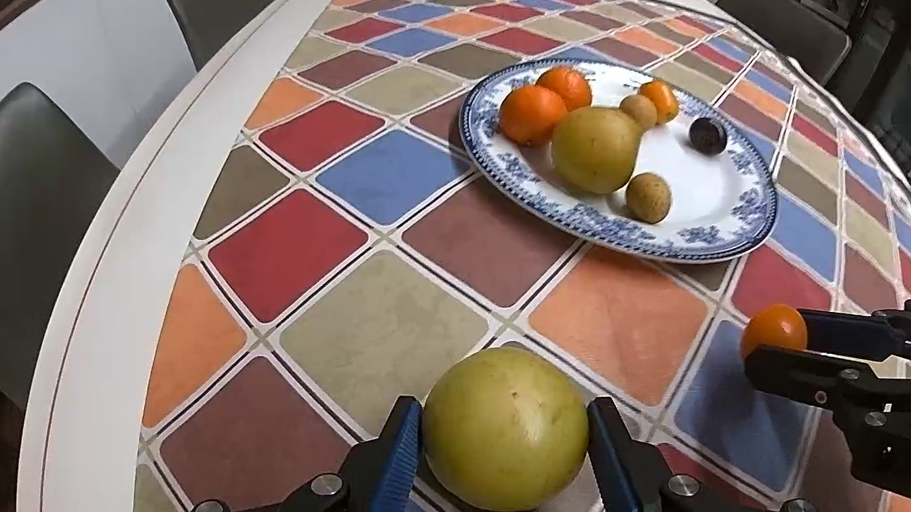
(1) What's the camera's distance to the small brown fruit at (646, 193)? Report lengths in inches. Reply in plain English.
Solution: The small brown fruit at (646, 193) lies at roughly 8.0 inches from the camera.
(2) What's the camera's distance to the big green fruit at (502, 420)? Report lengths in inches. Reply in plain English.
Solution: The big green fruit at (502, 420) lies at roughly 3.7 inches from the camera.
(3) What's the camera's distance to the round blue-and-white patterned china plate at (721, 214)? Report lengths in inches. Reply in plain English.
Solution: The round blue-and-white patterned china plate at (721, 214) lies at roughly 8.8 inches from the camera.
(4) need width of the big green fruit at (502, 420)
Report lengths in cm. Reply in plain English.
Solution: Edge to edge, the big green fruit at (502, 420) spans 4.4 centimeters.
